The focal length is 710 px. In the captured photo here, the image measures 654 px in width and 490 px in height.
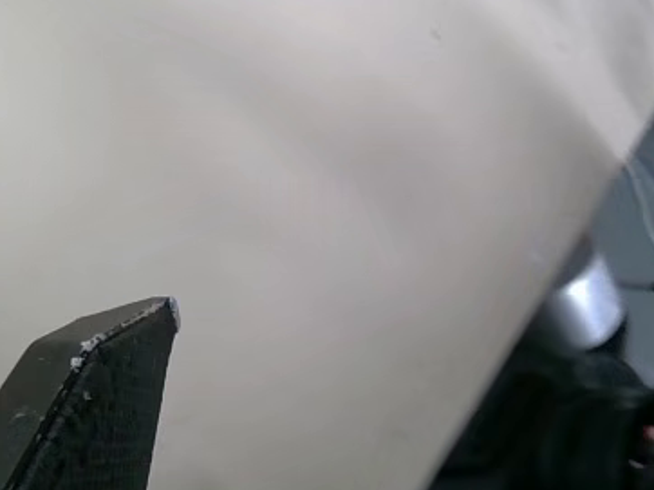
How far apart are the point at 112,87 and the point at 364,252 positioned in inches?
2.20

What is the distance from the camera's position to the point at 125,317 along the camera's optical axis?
0.084m

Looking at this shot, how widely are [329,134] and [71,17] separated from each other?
0.053m

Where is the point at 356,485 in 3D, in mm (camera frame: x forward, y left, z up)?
(124, -5, -42)

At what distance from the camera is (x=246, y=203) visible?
0.132m

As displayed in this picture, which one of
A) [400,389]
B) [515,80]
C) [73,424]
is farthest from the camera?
[515,80]

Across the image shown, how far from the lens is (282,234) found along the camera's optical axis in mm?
134

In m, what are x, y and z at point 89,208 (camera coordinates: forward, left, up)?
(0.115, 0.037, 0.006)

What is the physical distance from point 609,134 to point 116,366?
0.572 feet

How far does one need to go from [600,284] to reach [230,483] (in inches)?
13.83

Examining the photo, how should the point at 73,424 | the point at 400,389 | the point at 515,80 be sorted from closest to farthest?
the point at 73,424 < the point at 400,389 < the point at 515,80

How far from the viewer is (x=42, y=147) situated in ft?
0.375

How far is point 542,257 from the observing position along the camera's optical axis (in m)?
0.173

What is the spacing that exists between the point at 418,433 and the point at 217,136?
0.222 feet

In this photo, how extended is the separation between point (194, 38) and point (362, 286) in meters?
0.057

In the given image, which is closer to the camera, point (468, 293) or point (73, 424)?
point (73, 424)

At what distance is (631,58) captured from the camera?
22.8 cm

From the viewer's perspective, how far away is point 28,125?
0.114 metres

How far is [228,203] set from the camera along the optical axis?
0.426 ft

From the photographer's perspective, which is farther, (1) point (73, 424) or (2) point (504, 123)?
(2) point (504, 123)

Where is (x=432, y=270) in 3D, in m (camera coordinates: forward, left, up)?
(0.153, -0.023, -0.005)

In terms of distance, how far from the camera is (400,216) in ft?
0.501

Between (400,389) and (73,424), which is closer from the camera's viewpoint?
(73,424)
